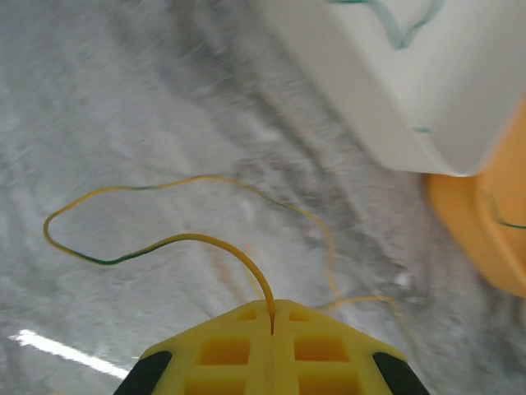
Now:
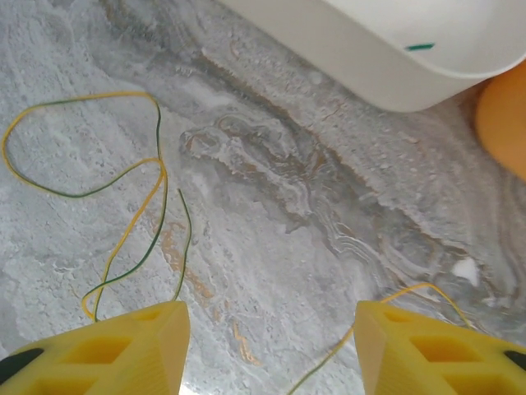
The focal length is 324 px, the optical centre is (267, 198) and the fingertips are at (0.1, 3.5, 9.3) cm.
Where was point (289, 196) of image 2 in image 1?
[309, 224]
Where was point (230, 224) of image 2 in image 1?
[266, 244]
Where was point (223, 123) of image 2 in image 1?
[269, 157]
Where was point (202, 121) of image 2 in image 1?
[253, 152]
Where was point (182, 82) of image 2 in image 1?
[240, 113]
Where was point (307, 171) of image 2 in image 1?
[323, 205]
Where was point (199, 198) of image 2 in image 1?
[245, 221]
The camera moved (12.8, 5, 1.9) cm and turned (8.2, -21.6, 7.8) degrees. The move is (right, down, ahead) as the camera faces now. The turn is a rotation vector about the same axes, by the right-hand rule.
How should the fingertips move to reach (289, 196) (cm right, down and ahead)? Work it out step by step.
In image 1: (309, 224)
Lens distortion: small
With the camera's turn undone = (309, 224) rotated by (-8.2, 21.6, -7.8) degrees = (456, 263)
Parallax in x = 456 - 289 = 167 px
Pixels from centre = 456 - 267 = 189 px
Depth = (focal length * move right - pixels from centre * move ahead) / parallax = (324 * 12.8 - 189 * 1.9) / 167 = (4147.2 - 359.1) / 167 = 3788.1 / 167 = 22.7 cm
Right of the camera = (x - centre x) * depth / focal length = (289 - 267) * 22.7 / 324 = 1.5 cm
Down from the camera = (y - centre y) * depth / focal length = (196 - 198) * 22.7 / 324 = -0.1 cm
Offset = (right, down, depth) - fingertips = (1.5, -0.1, 22.7) - (0.1, 3.5, 9.3) = (1.4, -3.6, 13.4) cm
Is that point where the fingertips would close? no
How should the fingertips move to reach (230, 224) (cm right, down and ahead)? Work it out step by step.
In image 1: (266, 244)
Lens distortion: small
With the camera's turn undone = (266, 244) rotated by (-8.2, 21.6, -7.8) degrees = (407, 289)
Parallax in x = 407 - 230 = 177 px
Pixels from centre = 407 - 267 = 140 px
Depth = (focal length * move right - pixels from centre * move ahead) / parallax = (324 * 12.8 - 140 * 1.9) / 177 = (4147.2 - 266) / 177 = 3881.2 / 177 = 21.9 cm
Right of the camera = (x - centre x) * depth / focal length = (230 - 267) * 21.9 / 324 = -2.5 cm
Down from the camera = (y - centre y) * depth / focal length = (224 - 198) * 21.9 / 324 = 1.8 cm
Offset = (right, down, depth) - fingertips = (-2.5, 1.8, 21.9) - (0.1, 3.5, 9.3) = (-2.6, -1.7, 12.6) cm
Is that point where the fingertips would close? no
